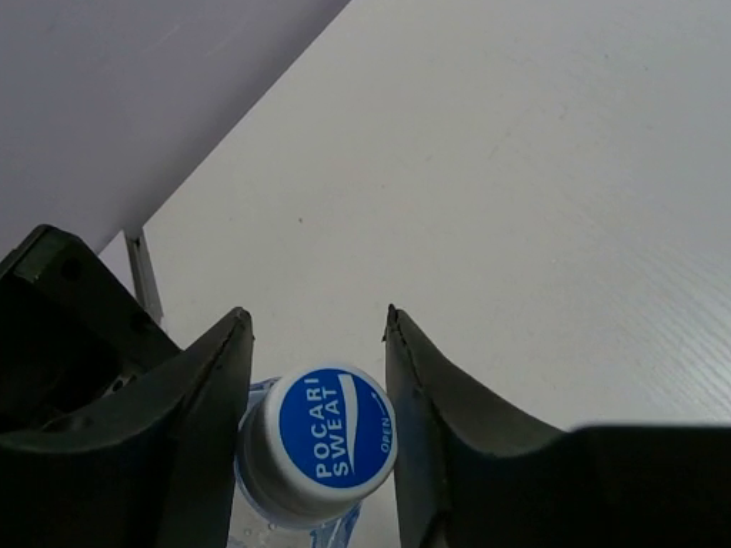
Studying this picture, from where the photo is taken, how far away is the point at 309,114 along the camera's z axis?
0.659 meters

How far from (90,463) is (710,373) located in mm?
344

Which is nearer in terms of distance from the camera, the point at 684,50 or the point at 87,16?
the point at 684,50

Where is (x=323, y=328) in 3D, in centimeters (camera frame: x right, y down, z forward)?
(-3.8, 4.9, 49.9)

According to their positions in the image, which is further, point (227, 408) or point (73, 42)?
point (73, 42)

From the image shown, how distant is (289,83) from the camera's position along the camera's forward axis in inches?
28.32

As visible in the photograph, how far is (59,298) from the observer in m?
0.186

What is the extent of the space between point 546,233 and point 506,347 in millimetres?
90

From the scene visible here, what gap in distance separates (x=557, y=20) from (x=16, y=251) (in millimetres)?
472

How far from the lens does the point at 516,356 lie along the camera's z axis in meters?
0.384

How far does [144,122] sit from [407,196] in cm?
43.4

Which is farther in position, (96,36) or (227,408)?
(96,36)

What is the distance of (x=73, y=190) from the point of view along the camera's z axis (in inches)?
29.89

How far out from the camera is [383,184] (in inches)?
20.96

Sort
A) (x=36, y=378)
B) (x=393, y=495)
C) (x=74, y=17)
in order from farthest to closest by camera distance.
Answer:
1. (x=74, y=17)
2. (x=393, y=495)
3. (x=36, y=378)

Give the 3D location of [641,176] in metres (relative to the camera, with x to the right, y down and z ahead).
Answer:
(0.189, -0.067, 0.386)

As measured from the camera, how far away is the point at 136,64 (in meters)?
0.694

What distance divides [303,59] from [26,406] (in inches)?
24.80

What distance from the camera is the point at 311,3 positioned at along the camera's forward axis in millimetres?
738

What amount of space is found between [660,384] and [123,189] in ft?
2.353

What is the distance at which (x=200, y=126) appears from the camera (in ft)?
2.551

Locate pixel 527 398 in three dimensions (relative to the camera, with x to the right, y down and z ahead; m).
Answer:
(0.105, 0.081, 0.368)

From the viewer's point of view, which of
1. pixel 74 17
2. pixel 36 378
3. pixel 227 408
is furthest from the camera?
pixel 74 17
